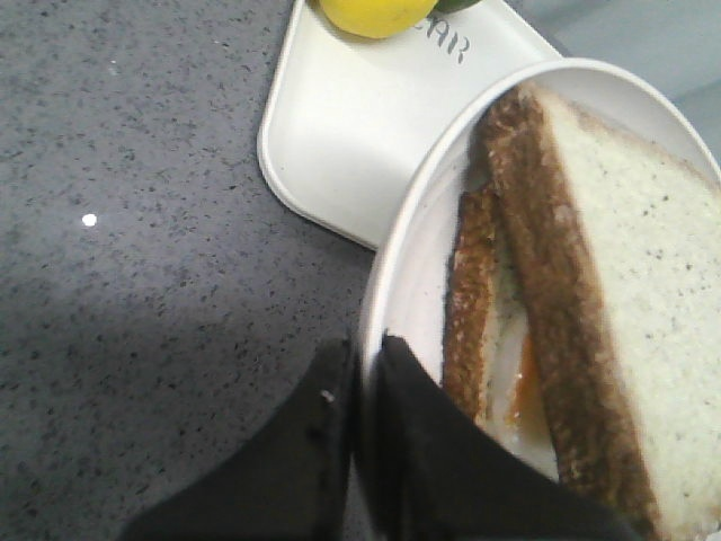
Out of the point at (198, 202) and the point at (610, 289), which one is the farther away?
point at (198, 202)
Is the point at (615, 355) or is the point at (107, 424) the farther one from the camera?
point at (107, 424)
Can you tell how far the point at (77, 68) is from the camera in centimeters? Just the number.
23.2
